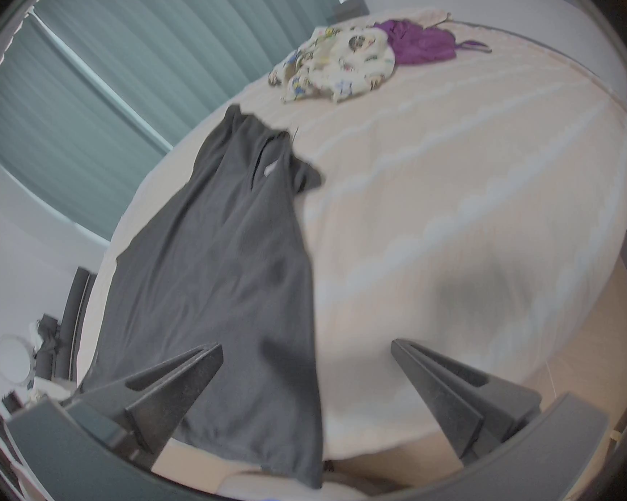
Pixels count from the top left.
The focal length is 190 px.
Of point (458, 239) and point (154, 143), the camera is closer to point (458, 239).
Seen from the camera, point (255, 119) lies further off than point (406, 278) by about 18.7 cm.
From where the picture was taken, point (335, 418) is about 8.3 cm away.
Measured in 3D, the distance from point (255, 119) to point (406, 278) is 35.4 cm.
